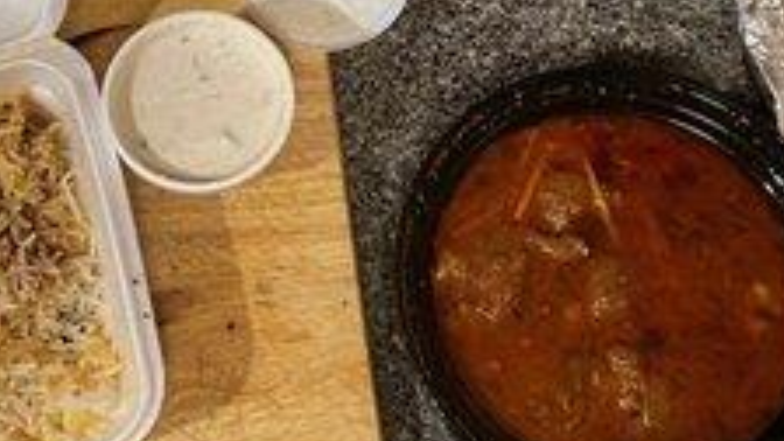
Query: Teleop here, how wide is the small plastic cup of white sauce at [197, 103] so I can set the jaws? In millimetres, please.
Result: 68
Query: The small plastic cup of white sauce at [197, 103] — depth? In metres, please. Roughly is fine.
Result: 0.82
